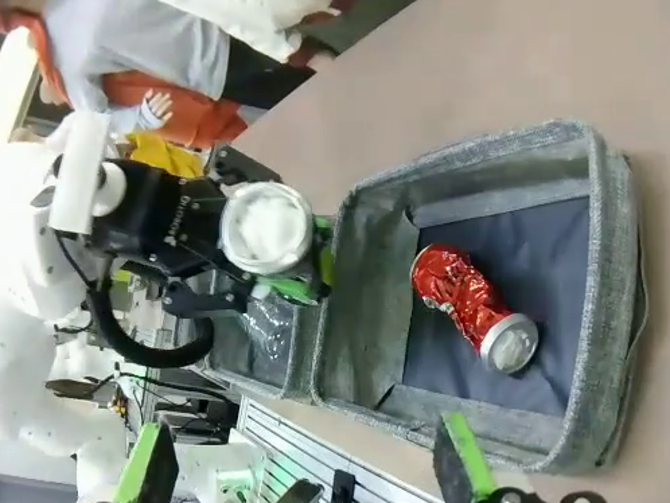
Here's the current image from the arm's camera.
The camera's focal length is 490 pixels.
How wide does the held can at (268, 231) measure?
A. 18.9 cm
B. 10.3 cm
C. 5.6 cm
C.
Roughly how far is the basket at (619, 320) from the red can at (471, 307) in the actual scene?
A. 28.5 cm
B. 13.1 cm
B.
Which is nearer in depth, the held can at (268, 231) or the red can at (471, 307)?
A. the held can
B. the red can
A.
